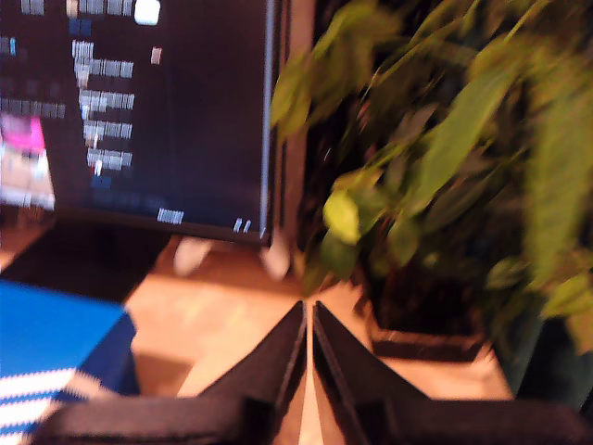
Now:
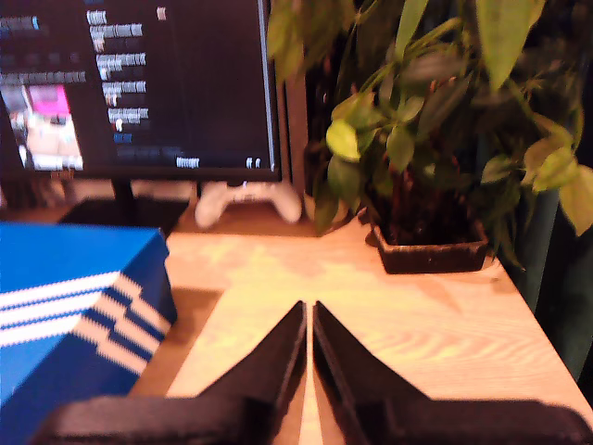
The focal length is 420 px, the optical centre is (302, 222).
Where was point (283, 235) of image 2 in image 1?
[267, 290]
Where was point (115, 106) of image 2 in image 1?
[95, 147]
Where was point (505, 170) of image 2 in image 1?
[514, 276]
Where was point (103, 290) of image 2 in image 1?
[53, 395]
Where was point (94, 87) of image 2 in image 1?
[73, 125]
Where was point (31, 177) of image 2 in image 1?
out of view
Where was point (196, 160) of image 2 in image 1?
[181, 214]
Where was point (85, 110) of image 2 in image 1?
[61, 147]
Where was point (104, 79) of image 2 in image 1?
[85, 118]
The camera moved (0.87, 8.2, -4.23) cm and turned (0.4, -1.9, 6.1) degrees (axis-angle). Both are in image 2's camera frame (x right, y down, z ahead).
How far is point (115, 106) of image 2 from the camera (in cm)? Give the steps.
In image 1: (95, 147)
Lens distortion: small
Without the rotation = (95, 147) rotated by (-0.4, 1.9, -6.1) degrees = (106, 172)
Parallax in y = 172 - 106 = 66 px
Pixels from centre = 172 - 222 = -50 px
Depth = (focal length × move down - pixels from centre × move ahead) / parallax = (420 × 8.2 - (-50) × (-4.23)) / 66 = (3444 - 211.5) / 66 = 3232.5 / 66 = 49.0 cm
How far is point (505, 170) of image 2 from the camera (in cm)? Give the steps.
In image 1: (514, 276)
Lens distortion: small
Without the rotation = (514, 276) rotated by (-0.4, 1.9, -6.1) degrees = (537, 256)
Parallax in y = 256 - 170 = 86 px
Pixels from centre = 256 - 222 = 34 px
Depth = (focal length × move down - pixels from centre × move ahead) / parallax = (420 × 8.2 - 34 × (-4.23)) / 86 = (3444 - (-143.82)) / 86 = 3587.82 / 86 = 41.7 cm
